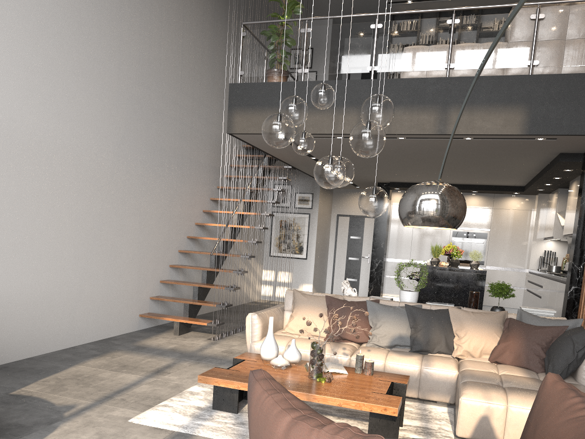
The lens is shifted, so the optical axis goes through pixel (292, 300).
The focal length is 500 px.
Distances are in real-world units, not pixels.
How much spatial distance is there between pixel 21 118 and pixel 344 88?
3406mm

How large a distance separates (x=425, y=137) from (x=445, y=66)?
2.49 ft

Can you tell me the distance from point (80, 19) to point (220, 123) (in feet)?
11.2

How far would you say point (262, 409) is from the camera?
1694 mm

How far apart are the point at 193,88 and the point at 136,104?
5.00 feet

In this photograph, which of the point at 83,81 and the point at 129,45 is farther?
the point at 129,45

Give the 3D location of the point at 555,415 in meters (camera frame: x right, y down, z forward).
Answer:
(1.01, 0.44, 1.92)

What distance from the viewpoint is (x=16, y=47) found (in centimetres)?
463

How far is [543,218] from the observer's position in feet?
30.3

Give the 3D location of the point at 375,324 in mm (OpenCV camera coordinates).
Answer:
(849, 245, 5108)

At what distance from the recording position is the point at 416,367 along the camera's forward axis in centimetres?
453

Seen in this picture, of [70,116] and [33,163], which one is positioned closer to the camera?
[33,163]

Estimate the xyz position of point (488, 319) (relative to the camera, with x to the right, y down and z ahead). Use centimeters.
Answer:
(192, 18, 488)

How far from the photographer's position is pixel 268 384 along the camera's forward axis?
179cm

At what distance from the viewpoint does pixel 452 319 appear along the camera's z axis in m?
4.99

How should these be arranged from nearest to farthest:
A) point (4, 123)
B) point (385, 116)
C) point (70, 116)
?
point (385, 116) < point (4, 123) < point (70, 116)

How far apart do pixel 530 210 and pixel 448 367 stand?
6404 mm

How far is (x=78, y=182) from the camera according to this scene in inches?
218

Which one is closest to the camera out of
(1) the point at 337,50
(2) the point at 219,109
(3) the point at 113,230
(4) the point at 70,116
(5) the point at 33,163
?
(5) the point at 33,163

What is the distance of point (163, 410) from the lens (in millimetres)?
3871

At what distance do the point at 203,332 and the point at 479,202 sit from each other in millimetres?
6126

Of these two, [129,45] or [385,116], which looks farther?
[129,45]

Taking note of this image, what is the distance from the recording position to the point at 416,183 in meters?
9.71
